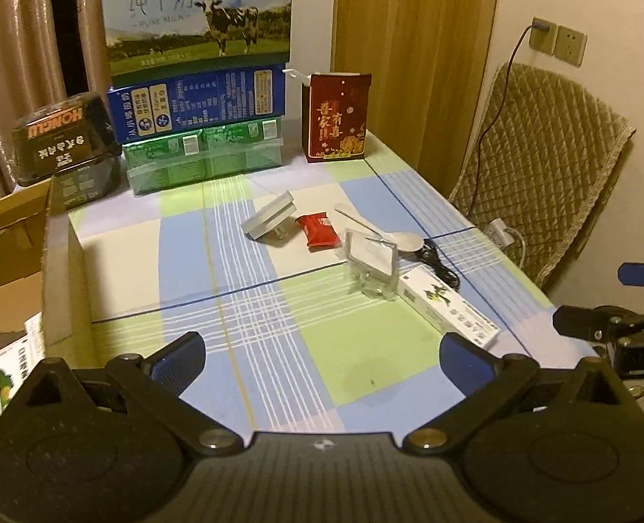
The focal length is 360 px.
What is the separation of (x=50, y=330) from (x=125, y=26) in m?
0.41

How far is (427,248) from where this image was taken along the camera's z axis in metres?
0.46

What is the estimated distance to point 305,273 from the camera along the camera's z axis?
44.3cm

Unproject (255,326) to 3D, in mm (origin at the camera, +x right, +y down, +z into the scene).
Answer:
(-72, 71, 383)

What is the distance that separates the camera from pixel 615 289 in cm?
69.4

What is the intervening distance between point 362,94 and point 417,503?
0.59 meters

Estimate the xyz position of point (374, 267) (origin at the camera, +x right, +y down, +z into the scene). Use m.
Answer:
(0.060, 0.007, 0.407)

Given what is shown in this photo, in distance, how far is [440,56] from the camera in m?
0.81

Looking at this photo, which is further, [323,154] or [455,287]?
[323,154]

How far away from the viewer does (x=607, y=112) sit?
1.792ft

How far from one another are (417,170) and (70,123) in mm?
936

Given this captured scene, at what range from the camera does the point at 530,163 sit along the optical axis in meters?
0.79

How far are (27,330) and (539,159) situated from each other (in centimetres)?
102.6

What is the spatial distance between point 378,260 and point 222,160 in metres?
0.32

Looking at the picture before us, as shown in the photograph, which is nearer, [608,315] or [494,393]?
[494,393]

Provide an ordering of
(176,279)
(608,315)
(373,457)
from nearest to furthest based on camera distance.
(373,457) → (608,315) → (176,279)

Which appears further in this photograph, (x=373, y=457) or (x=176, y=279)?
(x=176, y=279)

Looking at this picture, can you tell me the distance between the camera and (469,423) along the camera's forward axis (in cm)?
6.4

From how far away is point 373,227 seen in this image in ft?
1.66

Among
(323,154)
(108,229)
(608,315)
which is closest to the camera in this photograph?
(608,315)

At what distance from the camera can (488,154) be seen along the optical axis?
90.6 cm

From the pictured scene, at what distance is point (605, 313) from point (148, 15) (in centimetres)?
58.1

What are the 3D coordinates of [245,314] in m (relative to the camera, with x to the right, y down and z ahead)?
(-0.086, 0.060, 0.394)
